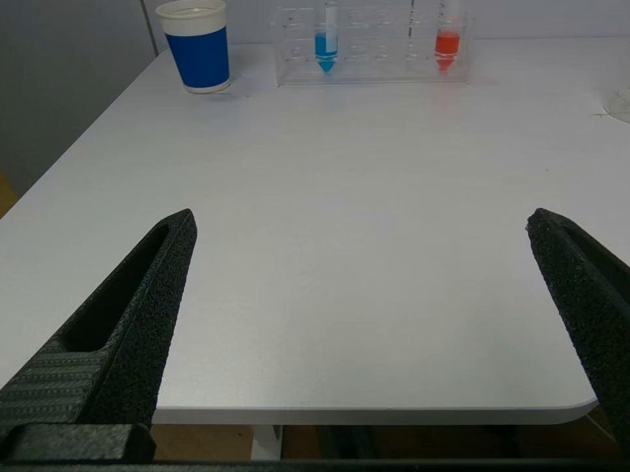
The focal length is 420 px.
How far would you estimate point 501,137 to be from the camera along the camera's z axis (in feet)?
1.341

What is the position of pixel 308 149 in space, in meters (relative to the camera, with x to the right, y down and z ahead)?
(-0.005, -0.084, 0.411)

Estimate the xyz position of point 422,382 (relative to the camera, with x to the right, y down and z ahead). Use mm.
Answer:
(59, 79, 227)

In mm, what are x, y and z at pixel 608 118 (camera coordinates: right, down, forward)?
(308, -123, 427)

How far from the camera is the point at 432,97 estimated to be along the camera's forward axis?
19.14 inches

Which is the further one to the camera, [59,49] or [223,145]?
[59,49]

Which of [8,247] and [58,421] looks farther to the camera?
[8,247]

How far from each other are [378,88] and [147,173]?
28.8cm

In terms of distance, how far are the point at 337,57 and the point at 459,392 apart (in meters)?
0.449

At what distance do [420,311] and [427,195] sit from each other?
4.76 inches

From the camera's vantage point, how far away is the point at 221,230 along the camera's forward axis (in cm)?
33.0

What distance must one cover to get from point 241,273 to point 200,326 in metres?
0.047

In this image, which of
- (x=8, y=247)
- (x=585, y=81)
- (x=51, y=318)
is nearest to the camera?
(x=51, y=318)

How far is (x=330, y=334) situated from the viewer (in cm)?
25.4

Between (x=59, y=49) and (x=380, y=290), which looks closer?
(x=380, y=290)

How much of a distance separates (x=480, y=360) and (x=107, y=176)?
1.147 ft

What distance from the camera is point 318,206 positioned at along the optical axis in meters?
0.345

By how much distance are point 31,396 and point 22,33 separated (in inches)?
34.97

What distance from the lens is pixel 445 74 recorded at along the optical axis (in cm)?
52.5

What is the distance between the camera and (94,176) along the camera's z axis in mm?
397

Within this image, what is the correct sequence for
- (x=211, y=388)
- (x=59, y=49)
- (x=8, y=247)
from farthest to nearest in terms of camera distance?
(x=59, y=49) → (x=8, y=247) → (x=211, y=388)

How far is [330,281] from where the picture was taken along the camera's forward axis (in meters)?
0.285

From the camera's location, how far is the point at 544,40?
61.6cm
